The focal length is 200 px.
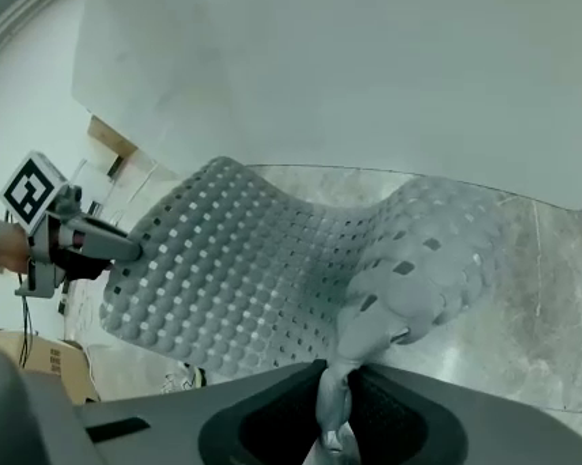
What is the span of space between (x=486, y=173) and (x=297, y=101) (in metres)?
0.33

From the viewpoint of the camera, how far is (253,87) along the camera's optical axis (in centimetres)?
33.4

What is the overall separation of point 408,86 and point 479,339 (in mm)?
350

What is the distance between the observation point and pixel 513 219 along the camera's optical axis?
8.21 inches

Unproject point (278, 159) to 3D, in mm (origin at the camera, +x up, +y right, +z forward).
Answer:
(183, -36, 517)

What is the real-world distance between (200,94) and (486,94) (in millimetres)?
497

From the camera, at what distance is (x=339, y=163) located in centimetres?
42.3

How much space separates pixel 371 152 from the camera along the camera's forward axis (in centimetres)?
34.9

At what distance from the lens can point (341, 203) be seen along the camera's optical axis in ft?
1.26

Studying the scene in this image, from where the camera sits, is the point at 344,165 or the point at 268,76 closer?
the point at 268,76

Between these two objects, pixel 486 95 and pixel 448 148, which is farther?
pixel 448 148

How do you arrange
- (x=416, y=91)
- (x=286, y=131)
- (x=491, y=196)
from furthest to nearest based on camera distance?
(x=286, y=131), (x=491, y=196), (x=416, y=91)

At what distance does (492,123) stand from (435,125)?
7.9 centimetres

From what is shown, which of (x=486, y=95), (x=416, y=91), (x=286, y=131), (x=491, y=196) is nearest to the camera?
(x=486, y=95)

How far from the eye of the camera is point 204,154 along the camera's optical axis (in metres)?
0.66

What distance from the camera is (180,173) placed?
88.0 cm

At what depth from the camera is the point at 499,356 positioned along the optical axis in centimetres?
14.8

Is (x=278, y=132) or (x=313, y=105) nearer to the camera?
(x=313, y=105)

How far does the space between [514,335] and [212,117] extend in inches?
27.60

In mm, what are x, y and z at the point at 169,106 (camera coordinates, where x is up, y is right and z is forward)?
(324, -321, 476)

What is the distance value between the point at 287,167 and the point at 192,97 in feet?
0.90

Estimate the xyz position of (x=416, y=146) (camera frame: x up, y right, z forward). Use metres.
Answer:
(0.146, 0.194, 0.280)

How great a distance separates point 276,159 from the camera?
0.52 metres
